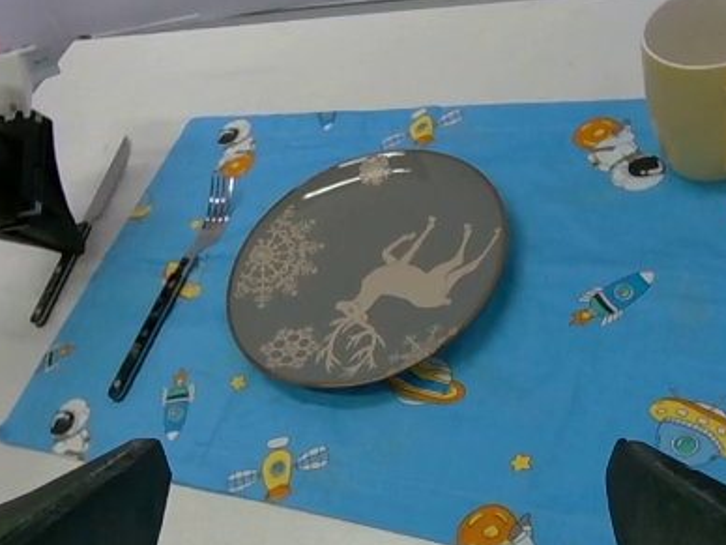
Question: Is the gripper currently to the right of the yellow mug at (715, 40), so that it must move left? Return a boolean.
Answer: False

Question: Tell me the sideways distance I'd have to cover to line up with the grey reindeer plate at (375, 261). Use a full sentence.
Answer: Taken left-right from the claw, the grey reindeer plate at (375, 261) is located 8 mm left.

Question: Tool tip moves 640 mm along its heading. Still short of the grey reindeer plate at (375, 261) afterwards? Return a boolean.
Answer: False

